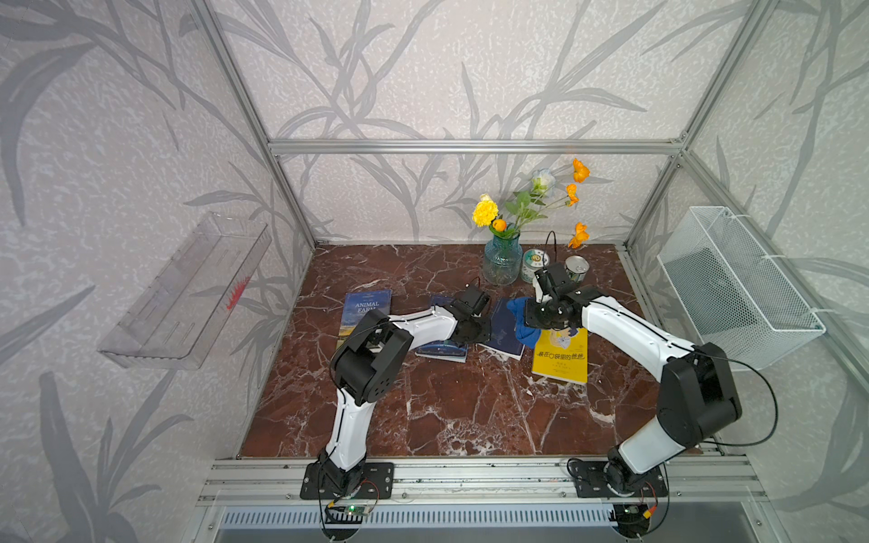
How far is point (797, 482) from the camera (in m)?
0.668
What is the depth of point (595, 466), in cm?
76.4
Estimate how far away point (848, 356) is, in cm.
55.7
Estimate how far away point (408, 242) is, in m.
1.253
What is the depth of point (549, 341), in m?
0.960
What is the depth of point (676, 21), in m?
0.756
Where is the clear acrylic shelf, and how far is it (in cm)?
(178, 318), 68.6 cm
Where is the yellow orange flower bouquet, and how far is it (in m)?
(523, 206), 0.946 m
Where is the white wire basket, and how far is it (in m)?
(766, 324), 0.596 m
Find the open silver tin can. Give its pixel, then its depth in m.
(575, 269), 1.090 m
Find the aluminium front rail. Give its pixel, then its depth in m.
(709, 480), 0.771 m
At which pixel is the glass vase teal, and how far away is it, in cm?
(501, 260), 103.0 cm
